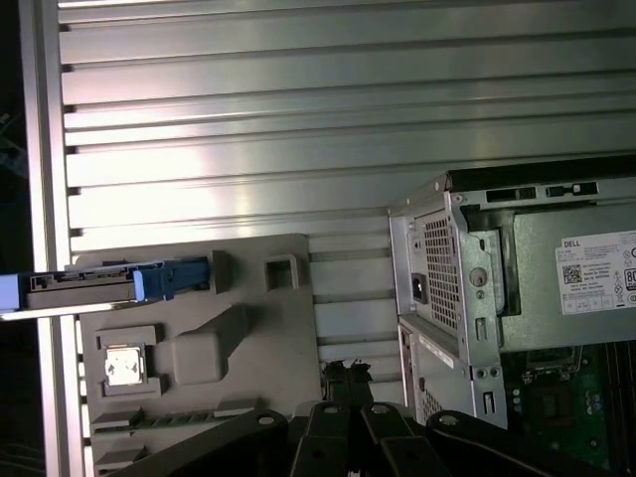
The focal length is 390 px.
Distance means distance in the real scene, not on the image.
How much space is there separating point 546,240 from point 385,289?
0.568 feet

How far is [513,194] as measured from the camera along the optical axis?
20.7 centimetres

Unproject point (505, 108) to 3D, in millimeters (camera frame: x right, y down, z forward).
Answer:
(180, -129, 375)

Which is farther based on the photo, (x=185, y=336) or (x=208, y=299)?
(x=208, y=299)

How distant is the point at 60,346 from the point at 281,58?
34.5cm

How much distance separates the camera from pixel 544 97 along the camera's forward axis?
37.5cm

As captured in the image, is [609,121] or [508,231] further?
[609,121]

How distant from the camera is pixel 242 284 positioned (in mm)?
364

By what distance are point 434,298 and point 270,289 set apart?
0.445 ft

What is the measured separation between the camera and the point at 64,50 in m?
0.37

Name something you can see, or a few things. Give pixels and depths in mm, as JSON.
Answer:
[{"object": "fixture plate", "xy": [200, 299], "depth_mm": 362}, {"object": "disk", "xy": [80, 283], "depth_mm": 216}, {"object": "small square silver chip", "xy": [124, 367], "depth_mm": 348}]

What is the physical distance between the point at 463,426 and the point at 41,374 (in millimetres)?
403

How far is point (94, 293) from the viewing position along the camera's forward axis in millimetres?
216

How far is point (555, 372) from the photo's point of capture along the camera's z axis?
0.35 meters

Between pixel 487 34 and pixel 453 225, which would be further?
pixel 487 34

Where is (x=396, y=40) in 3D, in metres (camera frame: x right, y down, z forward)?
(0.075, -0.195, 0.375)

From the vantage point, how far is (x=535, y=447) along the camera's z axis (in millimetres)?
94

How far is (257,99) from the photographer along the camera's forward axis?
373 mm
